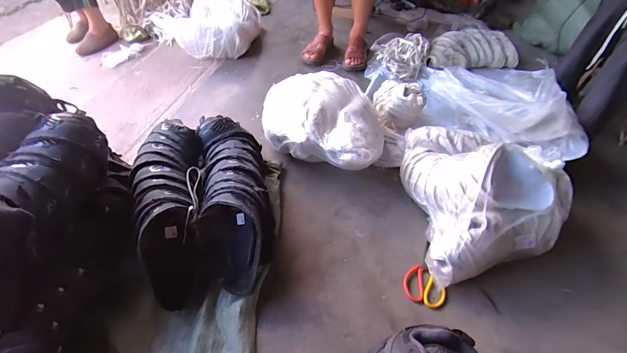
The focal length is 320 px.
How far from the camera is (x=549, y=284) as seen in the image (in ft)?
2.978

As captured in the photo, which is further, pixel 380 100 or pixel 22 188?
pixel 380 100

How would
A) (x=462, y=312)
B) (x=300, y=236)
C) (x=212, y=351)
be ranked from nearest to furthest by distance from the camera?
(x=212, y=351) → (x=462, y=312) → (x=300, y=236)

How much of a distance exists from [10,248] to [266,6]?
1.819 meters

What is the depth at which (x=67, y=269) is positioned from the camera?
0.640 metres

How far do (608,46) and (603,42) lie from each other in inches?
0.88

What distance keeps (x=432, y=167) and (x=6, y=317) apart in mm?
988

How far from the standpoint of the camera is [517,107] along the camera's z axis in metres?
1.026

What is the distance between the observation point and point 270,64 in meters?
1.574

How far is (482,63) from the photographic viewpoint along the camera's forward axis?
1.547 m

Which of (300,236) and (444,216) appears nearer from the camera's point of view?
(444,216)

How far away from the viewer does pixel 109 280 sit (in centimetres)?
71.3

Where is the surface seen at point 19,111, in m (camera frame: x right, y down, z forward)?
(-0.595, -0.132, 0.649)

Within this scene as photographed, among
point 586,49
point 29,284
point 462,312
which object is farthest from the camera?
point 586,49

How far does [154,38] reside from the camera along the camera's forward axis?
5.620 ft

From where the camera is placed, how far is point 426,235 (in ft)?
3.033

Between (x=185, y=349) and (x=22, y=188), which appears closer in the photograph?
(x=22, y=188)

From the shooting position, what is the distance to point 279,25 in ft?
5.876

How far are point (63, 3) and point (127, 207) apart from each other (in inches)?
57.26

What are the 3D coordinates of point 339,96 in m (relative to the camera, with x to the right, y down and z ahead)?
(0.084, -0.264, 1.059)

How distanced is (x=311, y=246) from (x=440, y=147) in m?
0.511

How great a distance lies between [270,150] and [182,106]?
18.31 inches

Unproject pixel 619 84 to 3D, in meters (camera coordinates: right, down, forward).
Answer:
(0.934, -0.279, 0.978)
